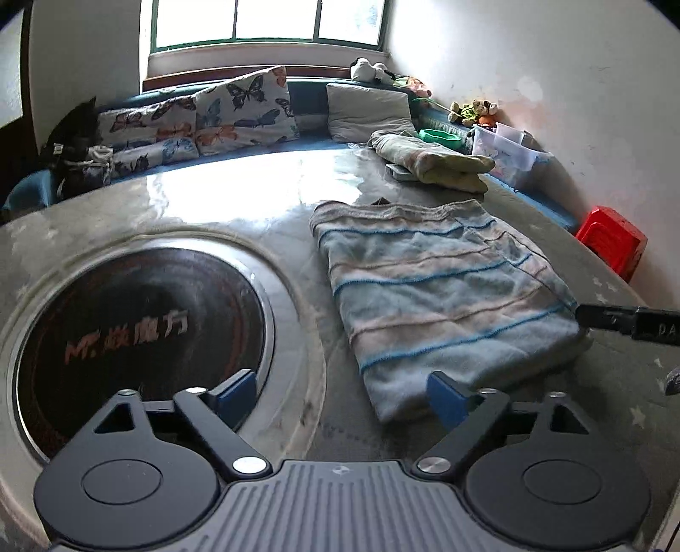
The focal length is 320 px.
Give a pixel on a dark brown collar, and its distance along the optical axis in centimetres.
No dark brown collar in view
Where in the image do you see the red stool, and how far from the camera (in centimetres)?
(612, 242), 96 centimetres
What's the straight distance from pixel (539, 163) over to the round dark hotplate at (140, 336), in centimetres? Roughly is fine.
180 centimetres
